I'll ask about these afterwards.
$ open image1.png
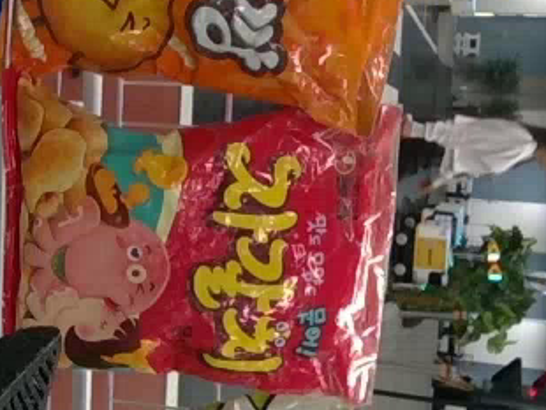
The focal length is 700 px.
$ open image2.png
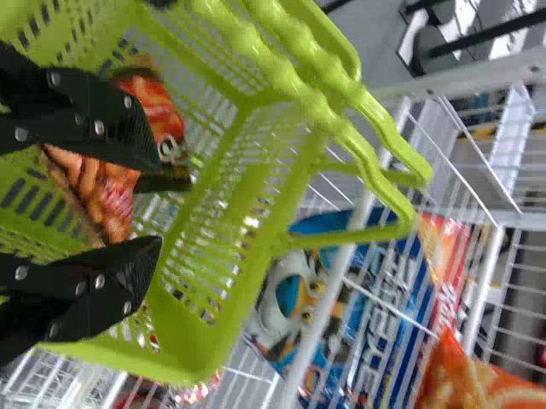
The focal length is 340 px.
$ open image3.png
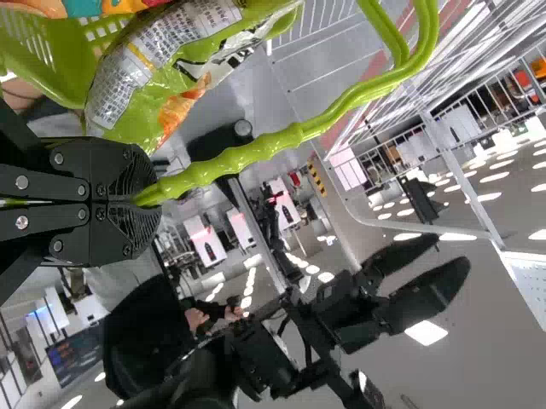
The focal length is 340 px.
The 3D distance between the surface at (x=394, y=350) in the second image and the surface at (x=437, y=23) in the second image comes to 87.7 in.
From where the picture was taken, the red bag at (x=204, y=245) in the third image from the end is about 14.5 in away.
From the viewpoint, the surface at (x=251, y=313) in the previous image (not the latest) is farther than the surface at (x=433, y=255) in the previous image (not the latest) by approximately 2.9 in.
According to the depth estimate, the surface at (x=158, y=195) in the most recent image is 7.1 in from the camera.
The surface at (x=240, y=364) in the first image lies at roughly 15.2 in from the camera.
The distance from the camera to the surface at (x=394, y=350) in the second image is 15.2 in.
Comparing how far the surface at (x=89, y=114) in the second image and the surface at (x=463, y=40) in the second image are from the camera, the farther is the surface at (x=463, y=40) in the second image.
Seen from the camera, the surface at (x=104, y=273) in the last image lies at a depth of 54.5 in.
